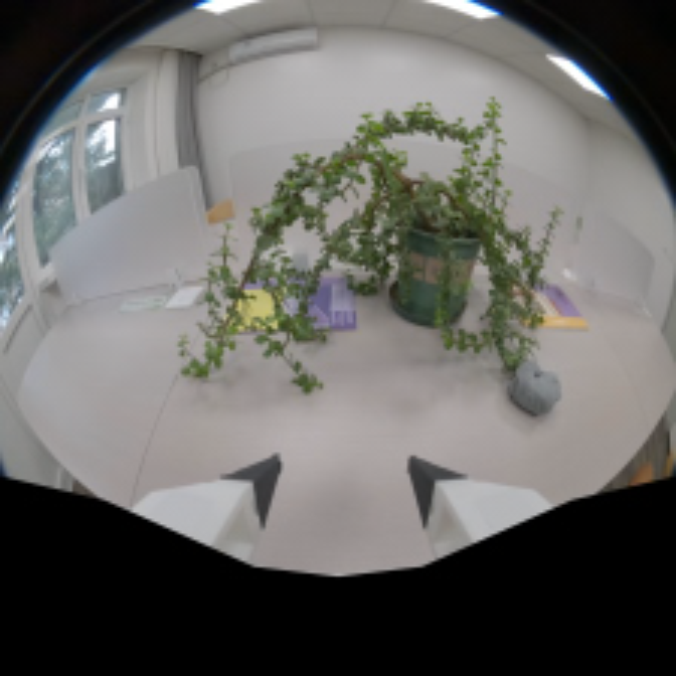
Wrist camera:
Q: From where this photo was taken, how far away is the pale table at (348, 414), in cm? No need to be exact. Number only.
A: 33
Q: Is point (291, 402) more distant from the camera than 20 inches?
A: No
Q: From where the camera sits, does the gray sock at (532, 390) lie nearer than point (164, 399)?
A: Yes
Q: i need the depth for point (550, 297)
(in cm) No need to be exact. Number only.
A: 53
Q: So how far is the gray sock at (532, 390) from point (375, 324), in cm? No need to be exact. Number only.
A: 29
